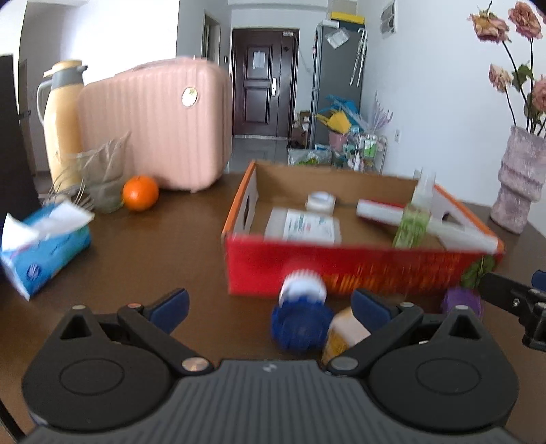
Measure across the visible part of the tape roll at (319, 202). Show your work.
Actual span ≈ 4.4 cm
Opposite edges: (307, 200), (334, 204)
Apparent span = √((334 - 307)² + (204 - 200)²) = 27 px
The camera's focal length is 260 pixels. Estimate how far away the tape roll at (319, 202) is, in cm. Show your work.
Depth = focal length × actual span / apparent span = 260 × 4.4 / 27 = 42.4 cm
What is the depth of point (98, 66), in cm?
205.9
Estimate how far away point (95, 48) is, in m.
1.93
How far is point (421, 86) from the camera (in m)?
1.22
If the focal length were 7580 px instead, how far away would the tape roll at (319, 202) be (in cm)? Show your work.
Depth = focal length × actual span / apparent span = 7580 × 4.4 / 27 = 1235.3 cm
